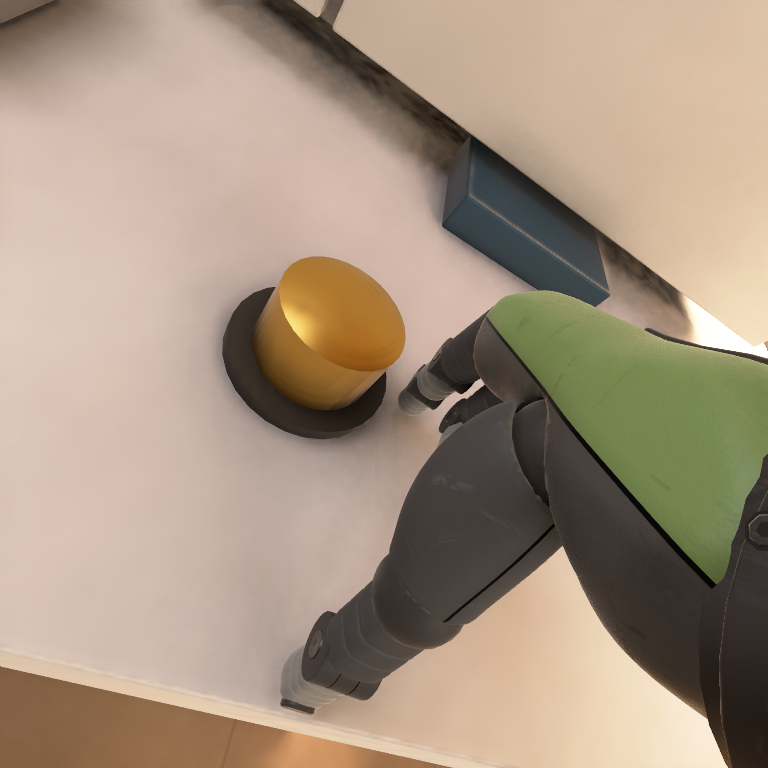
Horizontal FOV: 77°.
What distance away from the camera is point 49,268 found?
0.178 meters

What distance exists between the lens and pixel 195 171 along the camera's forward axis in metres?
0.244

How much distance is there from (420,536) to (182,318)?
5.77 inches

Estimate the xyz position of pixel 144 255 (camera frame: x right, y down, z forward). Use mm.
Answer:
(-100, -54, 203)

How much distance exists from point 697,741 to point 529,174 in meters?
0.362

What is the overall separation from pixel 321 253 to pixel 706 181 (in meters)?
0.299

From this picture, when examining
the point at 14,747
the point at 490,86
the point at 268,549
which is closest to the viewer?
the point at 268,549

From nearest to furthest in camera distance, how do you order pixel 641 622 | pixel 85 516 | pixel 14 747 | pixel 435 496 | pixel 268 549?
pixel 641 622 → pixel 435 496 → pixel 85 516 → pixel 268 549 → pixel 14 747

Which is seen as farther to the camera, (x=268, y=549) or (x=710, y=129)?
(x=710, y=129)

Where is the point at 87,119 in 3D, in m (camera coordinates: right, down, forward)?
(-0.137, -0.122, 0.224)

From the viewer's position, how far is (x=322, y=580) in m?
0.173

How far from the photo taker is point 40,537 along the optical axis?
137 mm

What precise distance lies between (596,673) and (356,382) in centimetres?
17.1

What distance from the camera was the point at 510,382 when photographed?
4.20 inches

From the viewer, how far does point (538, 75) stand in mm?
323

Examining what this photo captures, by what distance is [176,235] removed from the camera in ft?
0.713

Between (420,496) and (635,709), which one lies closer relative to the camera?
(420,496)

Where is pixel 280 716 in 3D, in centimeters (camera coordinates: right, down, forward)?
(-3.1, 10.1, 14.7)

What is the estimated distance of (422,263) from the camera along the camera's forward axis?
1.021 ft

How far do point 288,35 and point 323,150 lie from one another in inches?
5.25

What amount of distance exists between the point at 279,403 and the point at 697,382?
153 millimetres

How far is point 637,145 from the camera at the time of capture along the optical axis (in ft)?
1.137

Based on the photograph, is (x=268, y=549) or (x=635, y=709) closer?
(x=268, y=549)
